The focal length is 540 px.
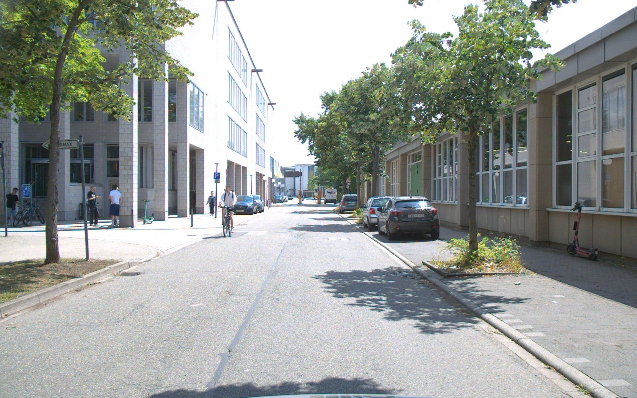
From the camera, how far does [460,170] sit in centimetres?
2276

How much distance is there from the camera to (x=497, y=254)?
11.4 metres

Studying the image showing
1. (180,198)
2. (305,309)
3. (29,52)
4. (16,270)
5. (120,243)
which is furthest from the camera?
(180,198)

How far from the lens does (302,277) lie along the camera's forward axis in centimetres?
1015

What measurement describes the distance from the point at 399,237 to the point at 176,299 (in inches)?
476

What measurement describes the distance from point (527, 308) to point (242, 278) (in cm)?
511

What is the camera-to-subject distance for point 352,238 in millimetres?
19500

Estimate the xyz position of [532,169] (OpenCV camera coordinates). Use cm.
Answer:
(600, -73, 1541)

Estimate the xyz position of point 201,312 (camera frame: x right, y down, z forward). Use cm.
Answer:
(-162, 148, 710)

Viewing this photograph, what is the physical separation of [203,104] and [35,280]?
1303 inches

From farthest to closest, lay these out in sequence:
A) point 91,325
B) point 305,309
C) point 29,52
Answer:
point 29,52 > point 305,309 > point 91,325

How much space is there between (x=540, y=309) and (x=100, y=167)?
3343cm

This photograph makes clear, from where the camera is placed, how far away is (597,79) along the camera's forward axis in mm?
15339

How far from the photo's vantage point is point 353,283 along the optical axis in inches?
380

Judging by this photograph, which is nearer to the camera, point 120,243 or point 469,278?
point 469,278

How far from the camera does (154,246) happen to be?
1635cm

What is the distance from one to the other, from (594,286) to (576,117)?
6517 mm

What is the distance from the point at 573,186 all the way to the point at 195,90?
29.4 meters

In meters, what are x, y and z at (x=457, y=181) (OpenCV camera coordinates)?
(6.36, -0.67, 25.56)

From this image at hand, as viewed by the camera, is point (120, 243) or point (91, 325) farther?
point (120, 243)

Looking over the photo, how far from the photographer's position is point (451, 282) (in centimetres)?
955

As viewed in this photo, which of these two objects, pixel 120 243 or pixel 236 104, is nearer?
pixel 120 243

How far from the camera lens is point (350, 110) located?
28379mm
